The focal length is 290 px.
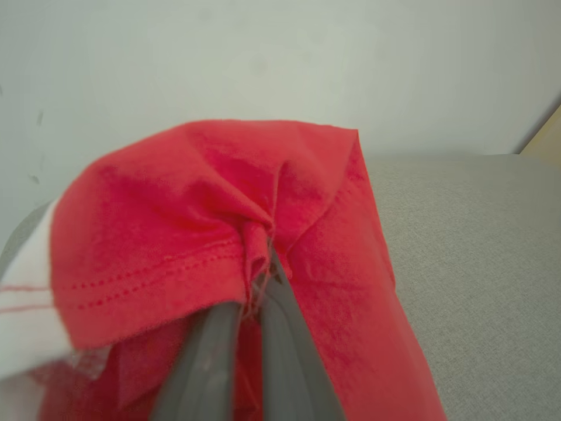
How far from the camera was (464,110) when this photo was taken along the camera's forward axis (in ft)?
1.96

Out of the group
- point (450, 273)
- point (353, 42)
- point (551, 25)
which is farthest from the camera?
point (551, 25)

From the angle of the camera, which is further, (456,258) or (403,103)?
(403,103)

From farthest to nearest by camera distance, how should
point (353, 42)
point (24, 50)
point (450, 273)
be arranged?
point (353, 42) → point (24, 50) → point (450, 273)

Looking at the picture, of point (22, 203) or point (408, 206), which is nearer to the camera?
point (408, 206)

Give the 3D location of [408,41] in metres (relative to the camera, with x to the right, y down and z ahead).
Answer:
(0.193, -0.255, 0.448)

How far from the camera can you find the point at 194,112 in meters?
0.40

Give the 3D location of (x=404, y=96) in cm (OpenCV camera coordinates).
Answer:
(21.7, -19.8, 51.7)

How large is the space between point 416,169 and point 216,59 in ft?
1.01

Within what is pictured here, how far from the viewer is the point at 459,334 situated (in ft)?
0.66

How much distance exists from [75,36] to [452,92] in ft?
1.97

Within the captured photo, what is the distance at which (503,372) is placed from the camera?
0.19 metres

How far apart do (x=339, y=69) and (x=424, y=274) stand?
1.096 feet

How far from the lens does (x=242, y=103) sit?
42.1 centimetres

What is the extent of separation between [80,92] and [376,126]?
47.0 cm

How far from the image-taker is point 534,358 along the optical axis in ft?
0.66

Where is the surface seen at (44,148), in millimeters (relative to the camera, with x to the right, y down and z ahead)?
(-314, -84, 351)

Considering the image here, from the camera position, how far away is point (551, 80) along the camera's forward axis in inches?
25.04

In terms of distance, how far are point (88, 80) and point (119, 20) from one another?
0.08 m

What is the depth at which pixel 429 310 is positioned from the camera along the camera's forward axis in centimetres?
21.3

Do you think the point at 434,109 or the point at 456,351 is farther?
the point at 434,109

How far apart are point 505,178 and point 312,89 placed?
0.33 metres

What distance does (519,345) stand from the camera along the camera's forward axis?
20.6 centimetres
